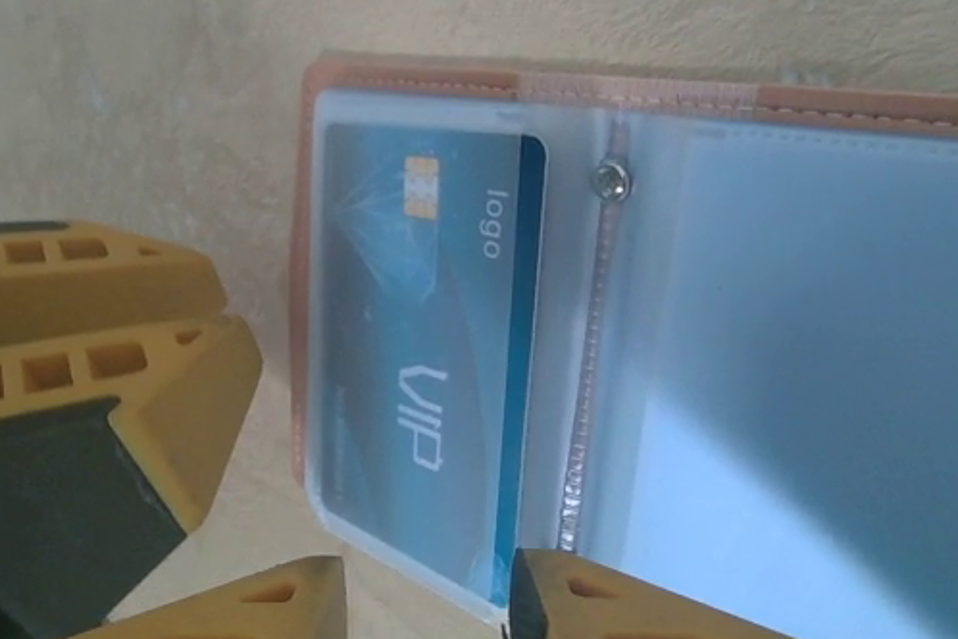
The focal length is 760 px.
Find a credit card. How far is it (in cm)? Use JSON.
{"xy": [429, 210], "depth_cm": 13.7}
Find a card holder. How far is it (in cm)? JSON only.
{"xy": [785, 355], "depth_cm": 10.8}
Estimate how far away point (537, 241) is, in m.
0.12
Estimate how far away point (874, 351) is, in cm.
10.0
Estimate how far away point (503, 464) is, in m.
0.14
